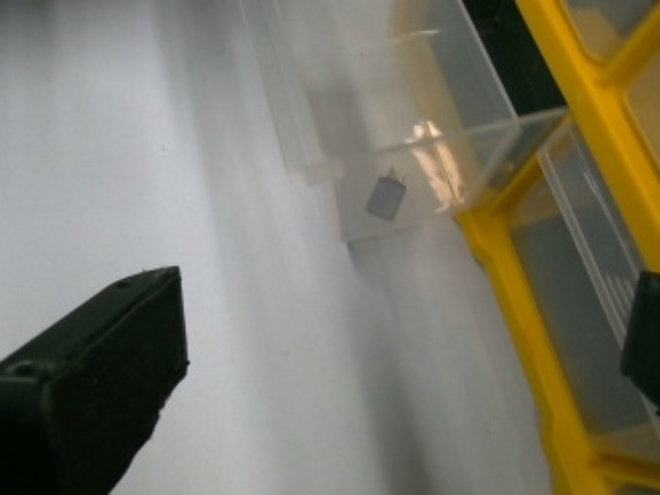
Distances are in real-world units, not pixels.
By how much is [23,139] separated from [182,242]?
0.111 metres

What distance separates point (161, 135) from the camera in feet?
0.859

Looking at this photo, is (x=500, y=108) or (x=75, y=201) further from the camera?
(x=75, y=201)

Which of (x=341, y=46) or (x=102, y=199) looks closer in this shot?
(x=102, y=199)

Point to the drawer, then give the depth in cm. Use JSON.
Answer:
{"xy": [407, 124], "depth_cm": 26.7}

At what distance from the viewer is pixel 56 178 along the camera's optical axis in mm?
252

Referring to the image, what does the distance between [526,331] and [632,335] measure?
12.8 cm

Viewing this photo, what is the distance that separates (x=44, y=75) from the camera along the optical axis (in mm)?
274

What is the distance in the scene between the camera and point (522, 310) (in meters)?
0.206

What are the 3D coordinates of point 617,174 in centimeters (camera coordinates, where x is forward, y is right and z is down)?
(12.6, 8.5, -2.2)

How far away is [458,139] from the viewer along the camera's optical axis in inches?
5.62

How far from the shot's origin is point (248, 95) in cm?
27.2

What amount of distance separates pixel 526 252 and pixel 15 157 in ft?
0.899

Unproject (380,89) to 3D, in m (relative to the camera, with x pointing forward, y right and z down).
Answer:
(0.275, 0.032, -0.097)

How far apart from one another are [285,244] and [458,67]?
121mm

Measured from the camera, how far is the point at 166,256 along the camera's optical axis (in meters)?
0.238

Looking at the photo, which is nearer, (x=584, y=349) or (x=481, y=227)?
(x=584, y=349)

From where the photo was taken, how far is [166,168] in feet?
0.836
